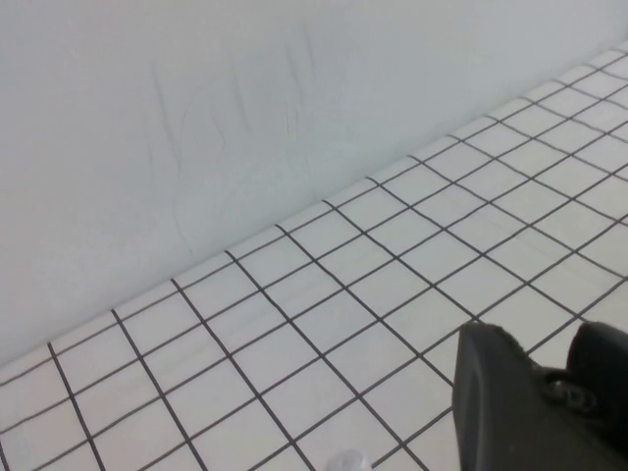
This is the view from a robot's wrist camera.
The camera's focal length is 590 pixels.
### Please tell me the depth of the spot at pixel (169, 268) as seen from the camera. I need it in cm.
The depth is 46.6 cm.

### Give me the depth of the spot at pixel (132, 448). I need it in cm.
I'd say 35.5 cm.

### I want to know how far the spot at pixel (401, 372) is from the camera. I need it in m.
Close to 0.366 m.

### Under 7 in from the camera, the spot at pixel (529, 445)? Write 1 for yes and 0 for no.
1

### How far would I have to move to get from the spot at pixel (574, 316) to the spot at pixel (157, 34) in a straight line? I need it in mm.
It's about 316 mm.

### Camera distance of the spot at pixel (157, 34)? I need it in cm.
About 37.2 cm.

